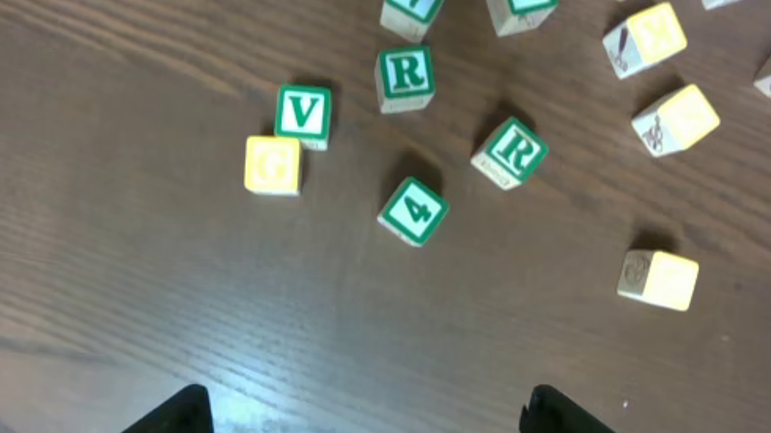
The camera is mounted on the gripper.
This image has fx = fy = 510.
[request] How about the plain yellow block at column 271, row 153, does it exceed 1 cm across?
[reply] Yes.
